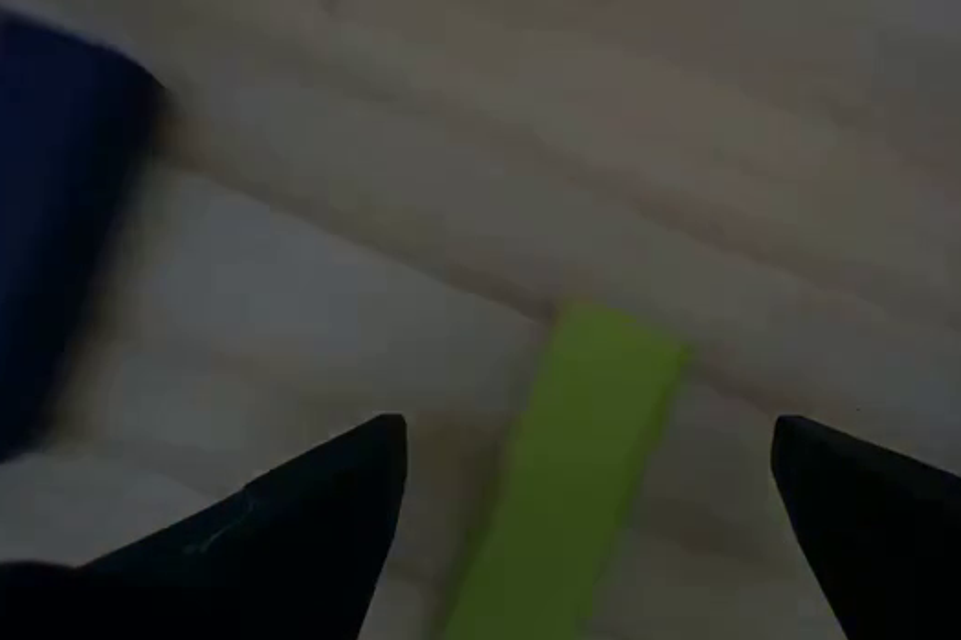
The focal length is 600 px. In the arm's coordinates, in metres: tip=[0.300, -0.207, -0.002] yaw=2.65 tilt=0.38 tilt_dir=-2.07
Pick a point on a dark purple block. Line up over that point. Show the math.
Dark purple block: pixel (21, 241)
Spot straight below the gripper: (592, 430)
Offset right in the picture ≈ -0.098 m
Offset up in the picture ≈ 0.035 m
Picture right, in the arm's axes = (cos(yaw), sin(yaw)) = (cos(2.65), sin(2.65)) = (-0.882, 0.472)
Picture up, in the arm's axes = (-sin(yaw), cos(yaw)) = (-0.472, -0.882)
Move = offset right × picture right + offset up × picture up = -0.098 × (-0.882, 0.472) + 0.035 × (-0.472, -0.882) = (0.070, -0.077) m
New position = tip + move = (0.300, -0.207) + (0.070, -0.077) = (0.370, -0.284) m
Length of the move = √(0.070² + (-0.077)²) = 0.104 m
Lined up already (within 0.02 m)? 0.104 ≥ 0.02, so no
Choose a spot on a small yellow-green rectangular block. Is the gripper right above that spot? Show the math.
Small yellow-green rectangular block: pixel (569, 466)
Spot straight below the gripper: (592, 430)
Offset right in the picture ≈ -0.004 m
Offset up in the picture ≈ -0.007 m
Picture right, in the arm's axes = (cos(yaw), sin(yaw)) = (cos(2.65), sin(2.65)) = (-0.882, 0.472)
Picture up, in the arm's axes = (-sin(yaw), cos(yaw)) = (-0.472, -0.882)
Move = offset right × picture right + offset up × picture up = -0.004 × (-0.882, 0.472) + (-0.007) × (-0.472, -0.882) = (0.007, 0.004) m
New position = tip + move = (0.300, -0.207) + (0.007, 0.004) = (0.307, -0.203) m
Length of the move = √(0.007² + 0.004²) = 0.008 m
Lined up (within 0.02 m)? 0.008 < 0.02, so yes
